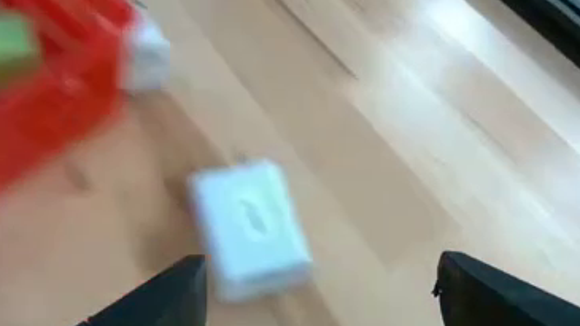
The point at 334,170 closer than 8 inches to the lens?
no
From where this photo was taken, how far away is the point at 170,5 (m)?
0.306 meters
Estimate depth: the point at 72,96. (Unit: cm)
21.0 centimeters
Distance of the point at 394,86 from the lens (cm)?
29.0 centimeters
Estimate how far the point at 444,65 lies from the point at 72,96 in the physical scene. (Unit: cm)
20.2 centimeters
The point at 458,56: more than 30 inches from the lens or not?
no
